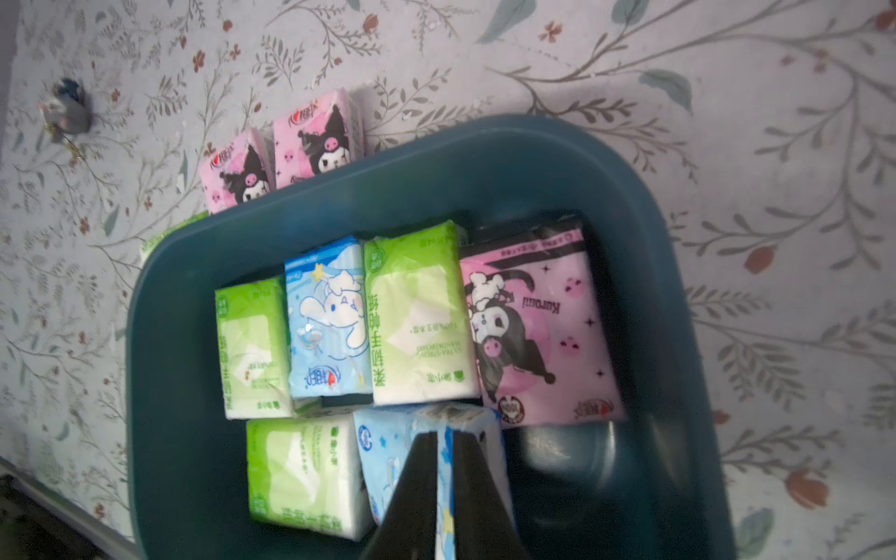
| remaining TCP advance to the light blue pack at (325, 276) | 8.1 centimetres. |
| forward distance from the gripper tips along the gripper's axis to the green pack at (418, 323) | 5.3 centimetres. |
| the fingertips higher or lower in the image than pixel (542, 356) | Lower. |
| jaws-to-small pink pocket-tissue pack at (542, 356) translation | Right by 3.7 centimetres / up by 0.8 centimetres / forward by 3.1 centimetres. |
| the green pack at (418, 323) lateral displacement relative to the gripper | Left by 1.2 centimetres. |
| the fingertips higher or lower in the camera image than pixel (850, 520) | Higher. |
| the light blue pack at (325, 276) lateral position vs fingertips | Left by 6.3 centimetres. |
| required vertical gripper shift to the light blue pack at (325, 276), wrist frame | Up by 1.4 centimetres. |
